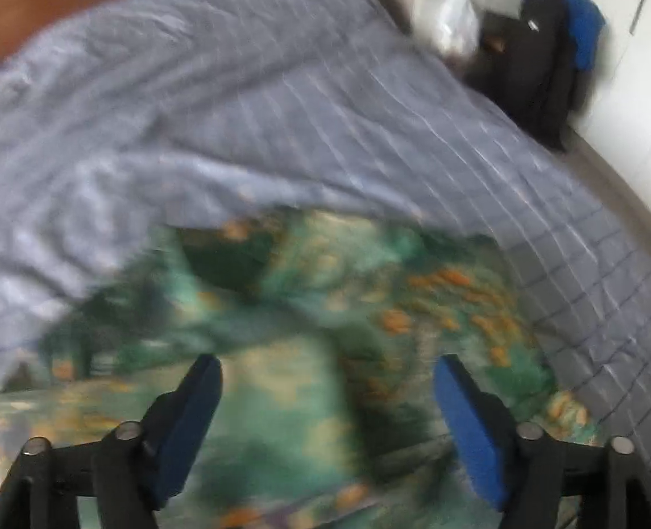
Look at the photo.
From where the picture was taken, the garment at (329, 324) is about 0.31 m away.
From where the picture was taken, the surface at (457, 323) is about 0.30 m away.
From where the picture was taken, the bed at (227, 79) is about 0.66 m away.
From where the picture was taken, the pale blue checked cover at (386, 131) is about 0.56 m away.
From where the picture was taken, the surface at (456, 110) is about 0.63 m away.
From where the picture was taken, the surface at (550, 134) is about 1.47 m away.
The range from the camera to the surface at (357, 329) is 0.30 m.
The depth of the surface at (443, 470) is 0.24 m.
